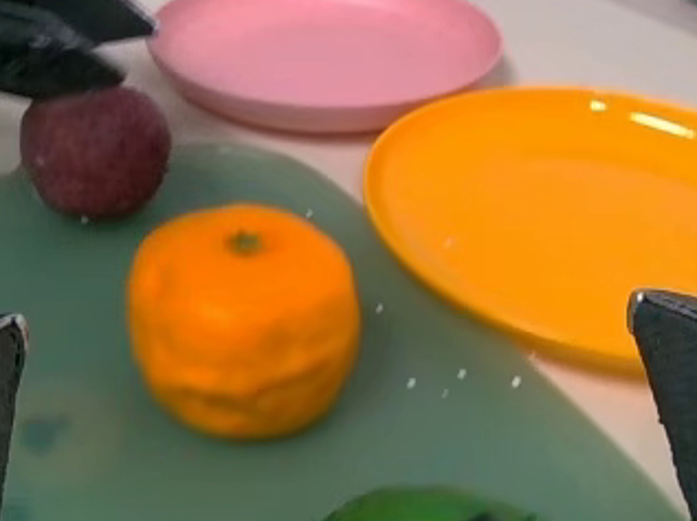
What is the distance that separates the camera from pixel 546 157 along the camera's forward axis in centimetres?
41.6

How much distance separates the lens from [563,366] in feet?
1.00

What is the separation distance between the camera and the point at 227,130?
42.4 cm

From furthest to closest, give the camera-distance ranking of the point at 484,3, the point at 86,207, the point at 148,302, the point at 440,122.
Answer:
the point at 484,3
the point at 440,122
the point at 86,207
the point at 148,302

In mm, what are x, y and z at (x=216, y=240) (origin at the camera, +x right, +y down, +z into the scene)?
(-38, -6, 248)

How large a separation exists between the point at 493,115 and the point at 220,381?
248 millimetres

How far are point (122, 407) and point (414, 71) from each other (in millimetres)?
280

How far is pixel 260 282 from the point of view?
0.777 ft

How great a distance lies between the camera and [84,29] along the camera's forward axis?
1.196 feet

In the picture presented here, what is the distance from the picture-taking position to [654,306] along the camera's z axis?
9.9cm

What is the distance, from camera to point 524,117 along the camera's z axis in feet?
1.43

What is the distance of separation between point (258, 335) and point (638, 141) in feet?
0.85

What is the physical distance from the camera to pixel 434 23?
1.724ft

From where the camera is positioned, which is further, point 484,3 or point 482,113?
point 484,3

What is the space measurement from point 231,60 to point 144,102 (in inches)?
6.36

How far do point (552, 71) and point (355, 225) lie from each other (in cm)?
20.3

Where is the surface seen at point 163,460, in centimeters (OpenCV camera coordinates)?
(-5.5, 5.9, 25.3)

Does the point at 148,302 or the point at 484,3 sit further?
the point at 484,3

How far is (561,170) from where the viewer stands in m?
0.41

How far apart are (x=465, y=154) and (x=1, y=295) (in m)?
0.22

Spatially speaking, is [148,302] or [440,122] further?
[440,122]

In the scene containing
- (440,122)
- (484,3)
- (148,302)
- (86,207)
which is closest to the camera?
(148,302)

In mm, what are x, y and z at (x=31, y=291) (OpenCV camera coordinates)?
(-117, 11, 309)
